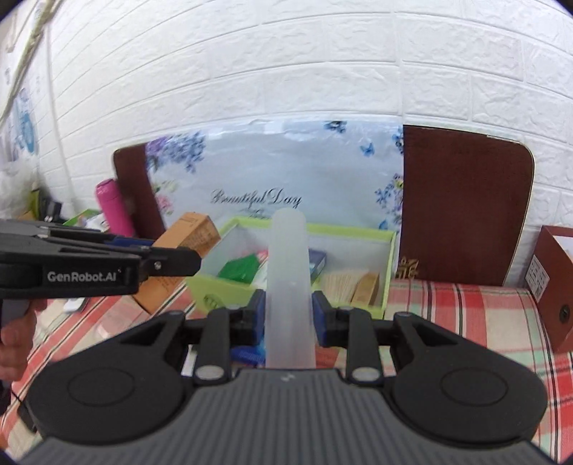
**Question:** Of the two, the surface at [371, 311] and the surface at [396, 267], which is closest to the camera?
A) the surface at [371, 311] B) the surface at [396, 267]
**Answer:** A

**Question:** Assess if the surface at [319, 228] is at a larger distance from the camera than the surface at [183, 264].
A) Yes B) No
**Answer:** A

**Question:** How far off is the surface at [289, 189] from whoever took this picture?
A) 0.410m B) 0.263m
**Answer:** A

**Question:** Out of the surface at [385, 131] and the surface at [153, 81], which one is the farther away?
A) the surface at [153, 81] B) the surface at [385, 131]
**Answer:** A

**Question:** Straight-line distance, the surface at [385, 131] to the surface at [371, 311]?
A) 0.492m B) 0.230m C) 0.107m
**Answer:** B

**Question:** Could you work out the distance between the surface at [289, 189] and the surface at [153, 81]?
A) 0.112m B) 0.062m C) 0.201m D) 0.360m
**Answer:** D

**Question:** How far is the surface at [396, 267] to the surface at [183, 264]?
A) 0.799m B) 0.353m C) 0.531m
**Answer:** B

